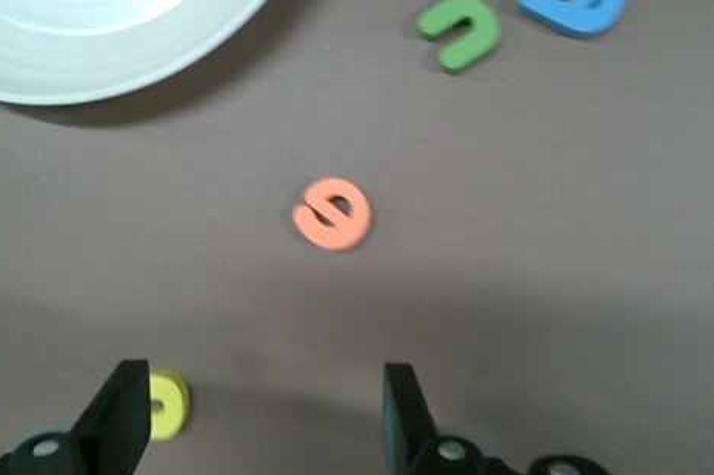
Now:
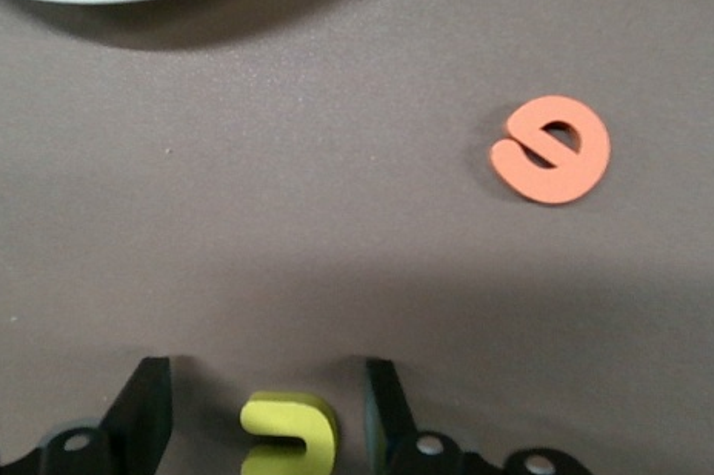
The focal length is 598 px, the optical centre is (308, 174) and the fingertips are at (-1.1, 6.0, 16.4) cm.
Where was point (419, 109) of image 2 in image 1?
[251, 180]
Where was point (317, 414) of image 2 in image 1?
[171, 384]
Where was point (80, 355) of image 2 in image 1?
[14, 341]
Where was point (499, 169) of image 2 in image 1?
[298, 224]
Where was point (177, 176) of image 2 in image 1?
[86, 215]
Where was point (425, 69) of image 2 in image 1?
[256, 153]
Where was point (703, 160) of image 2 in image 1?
[432, 224]
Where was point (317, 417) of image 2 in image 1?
[171, 386]
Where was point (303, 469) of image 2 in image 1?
[164, 422]
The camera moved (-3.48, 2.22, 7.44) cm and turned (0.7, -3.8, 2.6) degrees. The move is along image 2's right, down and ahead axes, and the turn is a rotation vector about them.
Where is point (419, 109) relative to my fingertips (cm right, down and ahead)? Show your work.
Match in image 1: (251, 180)
Lens distortion: small
Without the rotation = (251, 180) rotated by (-0.7, 3.8, -2.6) degrees = (291, 189)
Parallax in x = 291 − 419 = -128 px
Pixels from centre = 291 − 308 = -17 px
Depth = (focal length × move right − pixels from centre × move ahead) ÷ parallax = (598 × (-3.48) − (-17) × 7.44) ÷ (-128) = (-2081.04 − (-126.48)) ÷ (-128) = -1954.56 ÷ (-128) = 15.3 cm
Right of the camera = (x − centre x) × depth ÷ focal length = (419 − 308) × 15.3 ÷ 598 = 2.8 cm
Down from the camera = (y − centre y) × depth ÷ focal length = (109 − 174) × 15.3 ÷ 598 = -1.7 cm
Offset = (right, down, depth) − fingertips = (2.8, -1.7, 15.3) − (-1.1, 6.0, 16.4) = (3.9, -7.7, -1.1) cm
Between the fingers? no
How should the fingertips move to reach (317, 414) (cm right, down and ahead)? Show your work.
Match in image 1: (171, 384)
Lens distortion: small
Without the rotation = (171, 384) rotated by (-0.7, 3.8, -2.6) degrees = (221, 395)
Parallax in x = 221 − 317 = -96 px
Pixels from centre = 221 − 308 = -87 px
Depth = (focal length × move right − pixels from centre × move ahead) ÷ parallax = (598 × (-3.48) − (-87) × 7.44) ÷ (-96) = (-2081.04 − (-647.28)) ÷ (-96) = -1433.76 ÷ (-96) = 14.9 cm
Right of the camera = (x − centre x) × depth ÷ focal length = (317 − 308) × 14.9 ÷ 598 = 0.2 cm
Down from the camera = (y − centre y) × depth ÷ focal length = (414 − 174) × 14.9 ÷ 598 = 6.0 cm
Offset = (right, down, depth) − fingertips = (0.2, 6.0, 14.9) − (-1.1, 6.0, 16.4) = (1.3, 0.0, -1.5) cm
Between the fingers? yes
